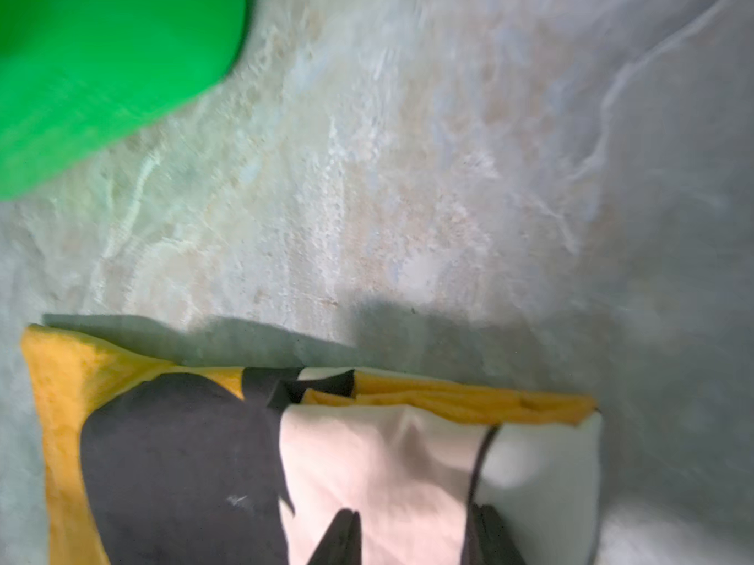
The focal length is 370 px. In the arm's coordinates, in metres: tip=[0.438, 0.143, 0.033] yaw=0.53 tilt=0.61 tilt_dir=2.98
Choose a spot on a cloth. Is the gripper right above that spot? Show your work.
Cloth: at (205, 468)
Where the gripper would land: (410, 523)
Offset right in the image ≈ -0.100 m
Offset up in the image ≈ -0.013 m (measured in the arm's xy plane; from this camera angle, the point appears above the landing spot)
Image right, in the arm's axes = (cos(yaw), sin(yaw)) = (cos(0.53), sin(0.53)) = (0.863, 0.506)
Image up, in the arm's axes = (-sin(yaw), cos(yaw)) = (-0.506, 0.863)
Move = offset right × image right + offset up × image up = -0.100 × (0.863, 0.506) + (-0.013) × (-0.506, 0.863) = (-0.080, -0.062) m
Goal = tip + move = (0.438, 0.143) + (-0.080, -0.062) = (0.358, 0.081) m
Distance to move = √((-0.080)² + (-0.062)²) = 0.101 m
Lined up (within 0.02 m)? 0.101 ≥ 0.02, so no
